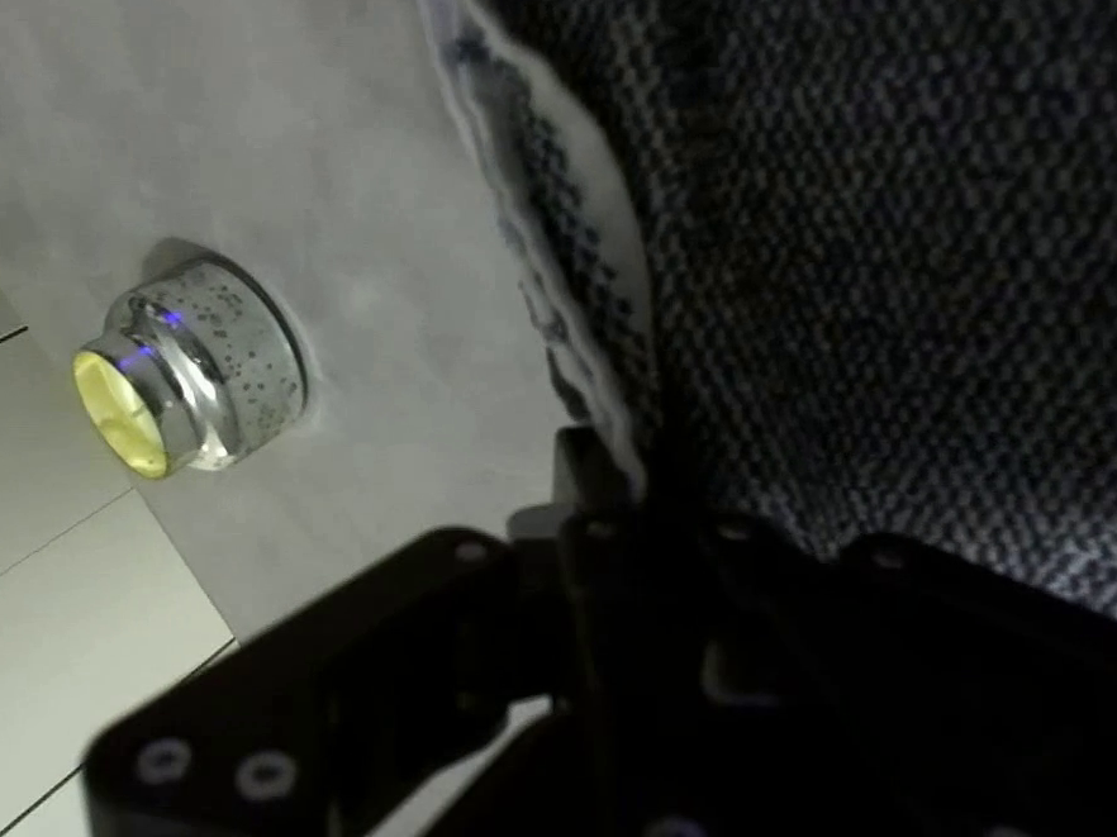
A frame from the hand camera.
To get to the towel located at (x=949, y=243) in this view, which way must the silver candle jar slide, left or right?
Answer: right
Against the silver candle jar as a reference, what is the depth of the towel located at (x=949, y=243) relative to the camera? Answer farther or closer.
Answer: closer
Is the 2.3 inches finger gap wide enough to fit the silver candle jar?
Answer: no
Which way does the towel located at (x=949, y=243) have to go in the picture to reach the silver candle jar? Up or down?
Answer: down
